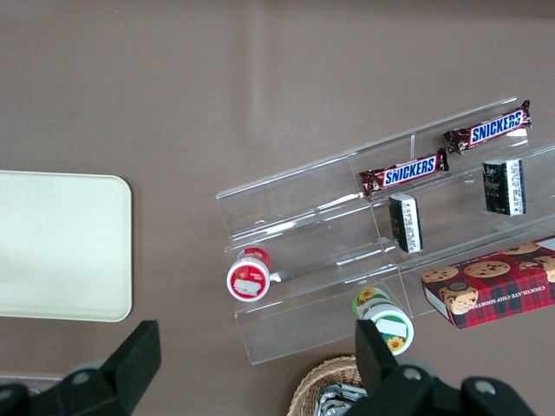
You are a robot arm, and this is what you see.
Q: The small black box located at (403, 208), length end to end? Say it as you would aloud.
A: Seventy-eight millimetres
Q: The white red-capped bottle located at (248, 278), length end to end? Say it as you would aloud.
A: Seventy-one millimetres
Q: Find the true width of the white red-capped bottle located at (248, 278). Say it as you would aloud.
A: Fifty millimetres
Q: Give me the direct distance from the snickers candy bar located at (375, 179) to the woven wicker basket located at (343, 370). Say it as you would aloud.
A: Three hundred forty millimetres
